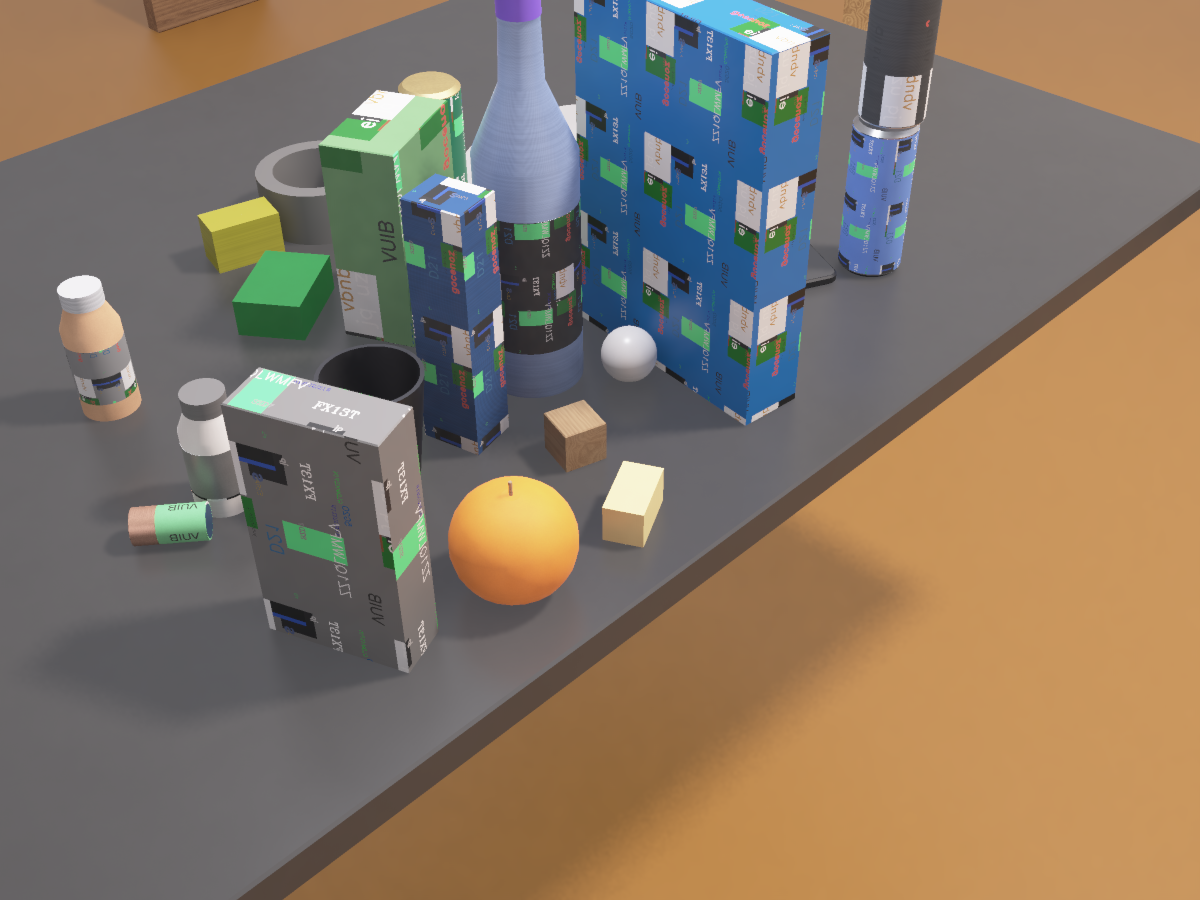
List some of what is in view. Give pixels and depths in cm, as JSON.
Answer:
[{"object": "bottle", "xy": [97, 351], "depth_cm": 101.1}, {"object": "ball", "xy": [629, 353], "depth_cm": 105.2}]

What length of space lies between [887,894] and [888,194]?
2.534 feet

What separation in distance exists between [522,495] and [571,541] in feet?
0.137

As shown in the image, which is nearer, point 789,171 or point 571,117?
point 789,171

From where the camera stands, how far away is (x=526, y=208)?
38.01 inches

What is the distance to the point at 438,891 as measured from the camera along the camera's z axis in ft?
4.953

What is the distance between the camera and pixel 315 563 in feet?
2.699

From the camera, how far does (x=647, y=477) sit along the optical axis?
0.949 meters

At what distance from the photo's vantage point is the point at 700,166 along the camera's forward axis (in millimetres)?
955

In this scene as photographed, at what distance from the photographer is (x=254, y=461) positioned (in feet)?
2.589

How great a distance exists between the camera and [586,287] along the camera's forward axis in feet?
3.702

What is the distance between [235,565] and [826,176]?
0.697 metres

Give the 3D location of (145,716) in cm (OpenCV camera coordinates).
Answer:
(-26.6, 15.6, 82.7)

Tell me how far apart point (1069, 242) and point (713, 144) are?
1.488ft

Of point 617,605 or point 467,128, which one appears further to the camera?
point 467,128

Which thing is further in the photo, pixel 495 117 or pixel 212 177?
pixel 212 177

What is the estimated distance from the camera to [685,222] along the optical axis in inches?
39.09

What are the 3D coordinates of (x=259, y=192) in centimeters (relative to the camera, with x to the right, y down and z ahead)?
(-30.0, -22.7, 124.5)
